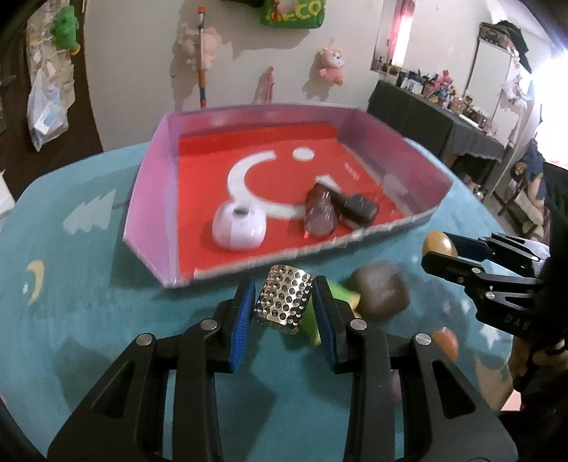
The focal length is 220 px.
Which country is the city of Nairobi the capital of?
Nairobi is the capital of Kenya.

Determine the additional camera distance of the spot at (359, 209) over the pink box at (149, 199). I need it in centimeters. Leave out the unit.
5.6

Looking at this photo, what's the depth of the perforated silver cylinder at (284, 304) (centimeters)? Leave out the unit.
10.0

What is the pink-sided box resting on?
The pink-sided box is resting on a teal-covered table.

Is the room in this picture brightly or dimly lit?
Brightly lit

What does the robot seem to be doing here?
Handling small objects around a box

